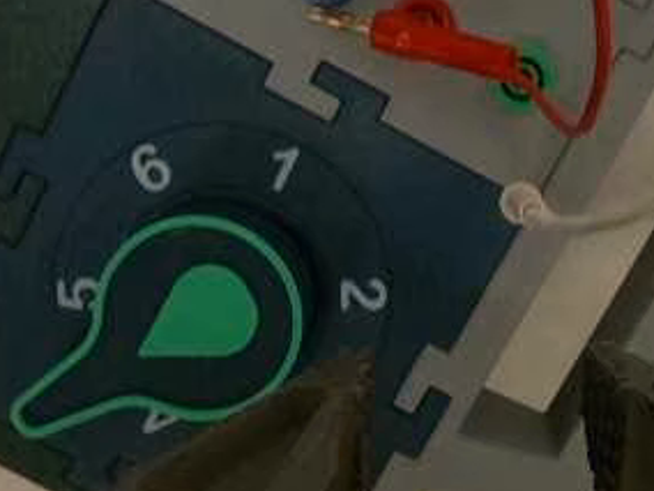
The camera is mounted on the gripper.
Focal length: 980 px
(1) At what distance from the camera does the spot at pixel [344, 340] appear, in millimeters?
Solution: Around 214 millimeters
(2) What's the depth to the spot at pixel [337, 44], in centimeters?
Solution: Around 20.3 centimeters
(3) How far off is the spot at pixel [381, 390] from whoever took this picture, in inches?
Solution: Around 8.5 inches
